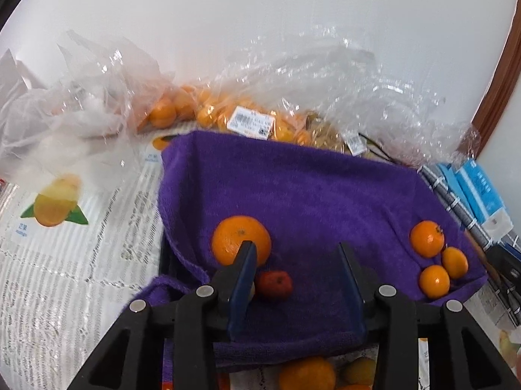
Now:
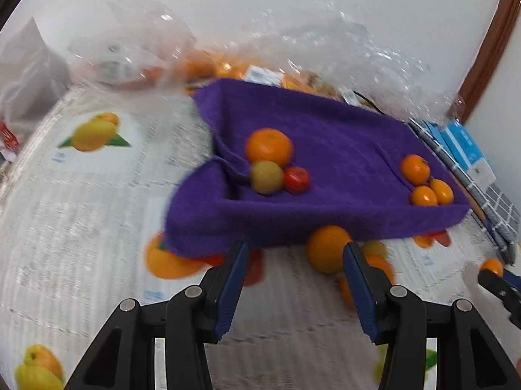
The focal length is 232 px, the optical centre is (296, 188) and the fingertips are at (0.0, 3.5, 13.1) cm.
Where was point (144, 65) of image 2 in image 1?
[105, 117]
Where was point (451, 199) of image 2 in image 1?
[465, 271]
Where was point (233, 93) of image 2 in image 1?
[207, 150]
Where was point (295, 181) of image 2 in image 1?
[270, 291]
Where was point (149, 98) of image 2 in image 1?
[114, 156]
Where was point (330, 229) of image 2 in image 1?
[309, 365]
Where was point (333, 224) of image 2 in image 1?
[314, 356]
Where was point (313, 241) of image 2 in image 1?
[288, 375]
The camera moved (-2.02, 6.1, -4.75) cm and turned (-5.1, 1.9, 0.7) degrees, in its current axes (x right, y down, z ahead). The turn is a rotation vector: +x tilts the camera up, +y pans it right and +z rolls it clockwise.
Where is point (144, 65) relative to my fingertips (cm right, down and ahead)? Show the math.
Match in image 1: (105, 117)
Lens distortion: too large to triangulate
Depth ≈ 19.7 cm
Right of the camera ≈ -17.4 cm
Down from the camera ≈ -14.2 cm
From the fingertips = (right, down, depth) − fingertips = (-17.4, -14.2, 19.7) − (0.0, 3.5, 13.1) = (-17.4, -17.7, 6.6) cm
Between the fingers? no
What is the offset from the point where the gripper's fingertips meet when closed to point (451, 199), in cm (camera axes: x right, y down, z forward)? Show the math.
Match in image 1: (465, 271)
Lens distortion: too large to triangulate
Depth ≈ 26.8 cm
Right of the camera ≈ 21.3 cm
Down from the camera ≈ 1.6 cm
From the fingertips = (right, down, depth) − fingertips = (21.3, 1.6, 26.8) − (0.0, 3.5, 13.1) = (21.3, -1.9, 13.7) cm
Between the fingers? no
